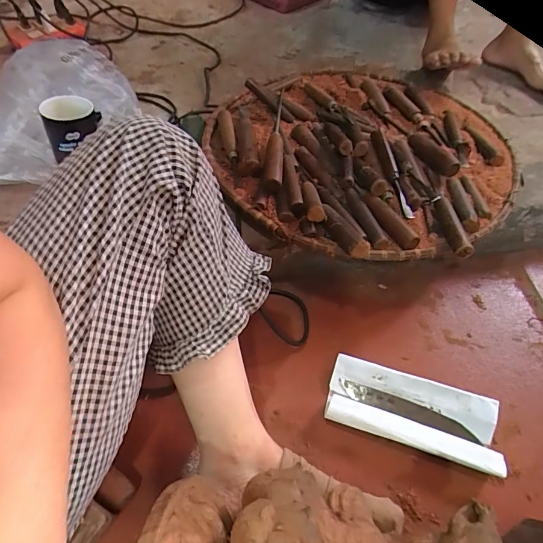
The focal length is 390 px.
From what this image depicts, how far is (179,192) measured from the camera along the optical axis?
372mm

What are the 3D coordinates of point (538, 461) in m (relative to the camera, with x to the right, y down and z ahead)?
(0.331, 0.236, 0.487)

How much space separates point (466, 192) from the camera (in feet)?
2.02

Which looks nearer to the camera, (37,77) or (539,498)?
(539,498)

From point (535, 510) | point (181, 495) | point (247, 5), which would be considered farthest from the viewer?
point (247, 5)

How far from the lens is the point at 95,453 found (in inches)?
13.42

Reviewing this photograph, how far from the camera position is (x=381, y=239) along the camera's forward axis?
1.754 feet

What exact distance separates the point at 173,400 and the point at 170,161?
0.31 meters

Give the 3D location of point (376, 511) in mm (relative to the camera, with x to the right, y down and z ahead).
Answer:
(104, 239, 389)

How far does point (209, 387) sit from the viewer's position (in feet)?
1.38

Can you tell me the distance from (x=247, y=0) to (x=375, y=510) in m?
1.48

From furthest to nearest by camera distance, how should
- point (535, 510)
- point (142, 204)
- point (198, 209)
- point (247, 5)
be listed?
point (247, 5) → point (535, 510) → point (198, 209) → point (142, 204)

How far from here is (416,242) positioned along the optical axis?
53.4 cm

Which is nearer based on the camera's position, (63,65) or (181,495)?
(181,495)

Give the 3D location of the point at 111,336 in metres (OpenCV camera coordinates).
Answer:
(-0.138, 0.056, 0.338)

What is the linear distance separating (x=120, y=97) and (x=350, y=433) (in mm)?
631

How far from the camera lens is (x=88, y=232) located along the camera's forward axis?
33.2 centimetres

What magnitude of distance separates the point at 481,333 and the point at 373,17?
1.43 m

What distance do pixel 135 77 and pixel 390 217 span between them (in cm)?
70.6

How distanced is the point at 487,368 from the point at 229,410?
38.2 centimetres

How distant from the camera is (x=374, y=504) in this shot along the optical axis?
15.56 inches

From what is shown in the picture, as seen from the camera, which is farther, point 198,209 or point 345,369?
point 345,369

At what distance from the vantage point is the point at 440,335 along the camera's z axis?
591mm
